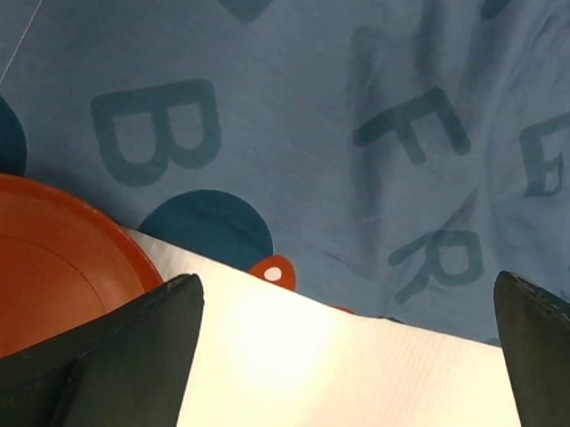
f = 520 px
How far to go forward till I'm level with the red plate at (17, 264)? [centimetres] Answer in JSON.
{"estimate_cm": 5.5}
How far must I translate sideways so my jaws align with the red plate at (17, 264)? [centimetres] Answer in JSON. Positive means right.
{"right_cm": -15.4}
